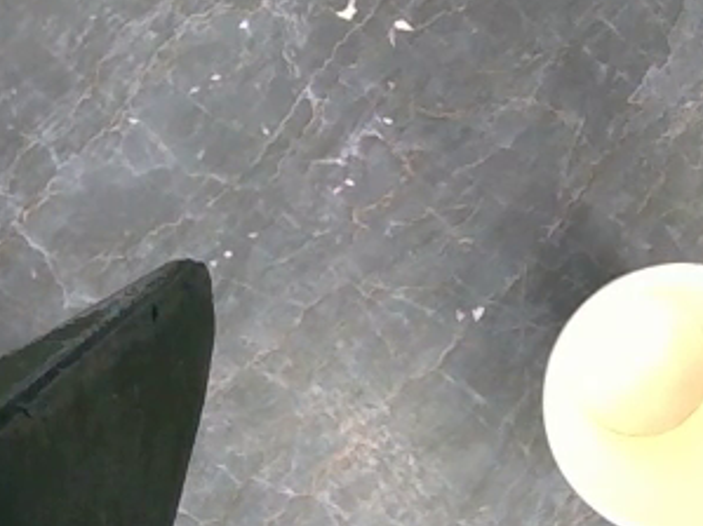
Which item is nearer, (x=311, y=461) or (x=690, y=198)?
(x=690, y=198)

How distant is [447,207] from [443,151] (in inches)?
0.97

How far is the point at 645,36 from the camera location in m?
0.42

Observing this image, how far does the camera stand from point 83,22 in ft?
1.52

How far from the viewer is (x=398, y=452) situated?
1.464 ft

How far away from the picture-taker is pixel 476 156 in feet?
1.44

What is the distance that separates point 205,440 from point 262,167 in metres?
0.12

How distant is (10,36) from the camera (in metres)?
0.47

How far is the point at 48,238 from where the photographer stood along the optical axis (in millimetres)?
467

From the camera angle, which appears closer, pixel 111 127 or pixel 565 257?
pixel 565 257

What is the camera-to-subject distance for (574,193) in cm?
43.2

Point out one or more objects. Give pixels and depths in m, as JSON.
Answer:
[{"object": "table", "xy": [487, 278], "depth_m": 0.438}]

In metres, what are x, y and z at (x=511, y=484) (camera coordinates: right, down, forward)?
(0.069, 0.094, 0.439)

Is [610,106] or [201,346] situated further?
[610,106]

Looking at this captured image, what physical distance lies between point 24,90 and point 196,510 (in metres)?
0.20

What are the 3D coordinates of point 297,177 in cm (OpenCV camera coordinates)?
(-2.2, -3.8, 45.0)

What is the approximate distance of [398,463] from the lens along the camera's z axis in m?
0.45

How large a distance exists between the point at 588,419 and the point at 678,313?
0.05 metres
